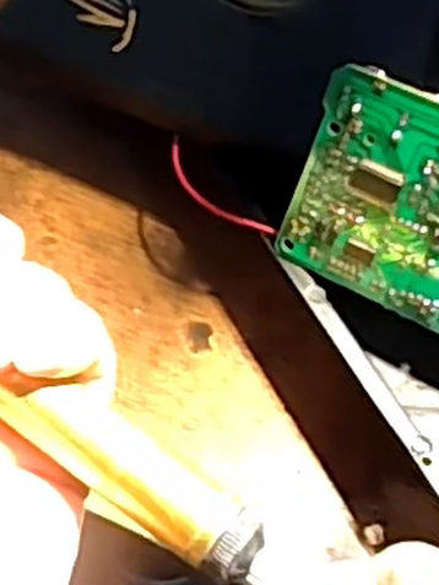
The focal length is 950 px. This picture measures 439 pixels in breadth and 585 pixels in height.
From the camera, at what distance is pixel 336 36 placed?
361 mm

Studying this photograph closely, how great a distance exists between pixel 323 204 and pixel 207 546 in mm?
134

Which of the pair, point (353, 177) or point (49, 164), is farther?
point (49, 164)

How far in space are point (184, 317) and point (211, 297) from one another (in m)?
0.013

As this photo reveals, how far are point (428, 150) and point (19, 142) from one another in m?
0.177

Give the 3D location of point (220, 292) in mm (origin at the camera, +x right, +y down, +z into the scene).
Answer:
(0, 0, 353)

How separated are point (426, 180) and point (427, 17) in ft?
0.337

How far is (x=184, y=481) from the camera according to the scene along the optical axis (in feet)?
0.745

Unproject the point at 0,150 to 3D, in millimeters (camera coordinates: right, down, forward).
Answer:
(-91, -59, 388)

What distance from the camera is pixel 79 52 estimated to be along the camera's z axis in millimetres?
357

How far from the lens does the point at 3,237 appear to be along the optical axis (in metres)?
0.252

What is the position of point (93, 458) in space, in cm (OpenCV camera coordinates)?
(-3.0, 4.0, 22.7)

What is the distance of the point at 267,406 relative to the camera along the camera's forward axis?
332 millimetres

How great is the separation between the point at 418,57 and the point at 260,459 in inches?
6.25

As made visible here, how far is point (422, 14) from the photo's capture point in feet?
1.214

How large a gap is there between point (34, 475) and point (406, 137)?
0.500 ft

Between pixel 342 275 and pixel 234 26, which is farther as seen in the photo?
pixel 234 26

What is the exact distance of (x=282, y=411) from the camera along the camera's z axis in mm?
330

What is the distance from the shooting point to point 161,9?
0.366 m

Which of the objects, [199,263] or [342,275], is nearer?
[342,275]

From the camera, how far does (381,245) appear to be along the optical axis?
1.014 feet
